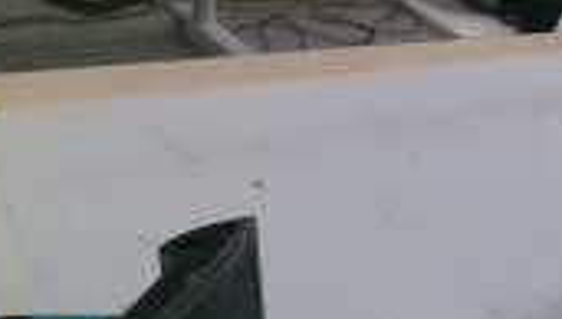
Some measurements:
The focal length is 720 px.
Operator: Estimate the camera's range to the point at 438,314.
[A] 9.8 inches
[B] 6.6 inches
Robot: A
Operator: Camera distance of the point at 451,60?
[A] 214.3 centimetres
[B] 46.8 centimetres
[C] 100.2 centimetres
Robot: B
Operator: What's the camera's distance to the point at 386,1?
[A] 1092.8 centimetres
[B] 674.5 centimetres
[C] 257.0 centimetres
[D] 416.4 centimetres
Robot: C
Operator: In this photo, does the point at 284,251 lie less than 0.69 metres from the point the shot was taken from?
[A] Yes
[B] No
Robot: A
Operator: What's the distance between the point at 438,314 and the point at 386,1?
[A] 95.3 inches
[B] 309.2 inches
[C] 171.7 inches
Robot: A
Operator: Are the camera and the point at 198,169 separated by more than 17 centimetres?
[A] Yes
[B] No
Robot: A
